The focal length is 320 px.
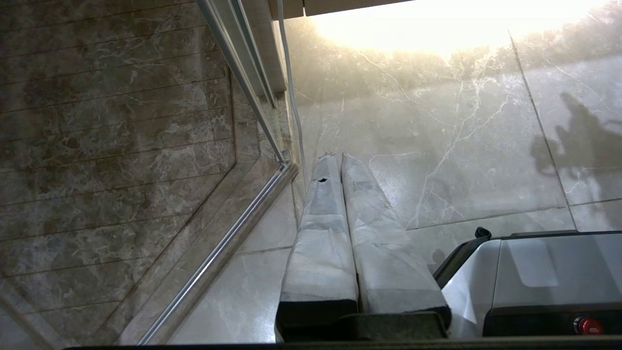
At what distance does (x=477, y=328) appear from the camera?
1.329 ft

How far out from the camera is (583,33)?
2.515 feet

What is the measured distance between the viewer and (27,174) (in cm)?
72.7

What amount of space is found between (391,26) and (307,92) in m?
0.275

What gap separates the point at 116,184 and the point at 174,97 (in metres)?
0.238

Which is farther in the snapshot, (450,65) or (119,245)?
(450,65)

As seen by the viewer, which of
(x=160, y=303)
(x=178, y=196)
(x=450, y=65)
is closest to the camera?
(x=160, y=303)

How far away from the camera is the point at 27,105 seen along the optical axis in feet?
2.547

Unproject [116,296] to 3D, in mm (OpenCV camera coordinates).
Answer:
(-392, 232, 647)

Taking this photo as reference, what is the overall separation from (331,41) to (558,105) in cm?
54.5

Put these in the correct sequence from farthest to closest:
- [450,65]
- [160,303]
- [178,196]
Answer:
[450,65]
[178,196]
[160,303]

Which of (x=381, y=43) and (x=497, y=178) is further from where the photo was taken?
(x=381, y=43)

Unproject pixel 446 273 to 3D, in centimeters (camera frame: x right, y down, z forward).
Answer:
(18.6, 12.5, 43.5)

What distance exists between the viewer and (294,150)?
698 mm

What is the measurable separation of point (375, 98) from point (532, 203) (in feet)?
1.325

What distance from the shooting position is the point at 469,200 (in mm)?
680

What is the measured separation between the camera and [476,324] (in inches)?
15.99

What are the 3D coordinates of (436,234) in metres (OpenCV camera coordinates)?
(0.262, 0.110, 0.665)

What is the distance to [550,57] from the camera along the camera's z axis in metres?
0.754

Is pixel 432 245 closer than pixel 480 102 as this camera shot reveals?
Yes

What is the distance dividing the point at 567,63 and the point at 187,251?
3.147 ft

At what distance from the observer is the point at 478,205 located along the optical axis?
67.6 cm

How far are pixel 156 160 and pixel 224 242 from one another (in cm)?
24.9
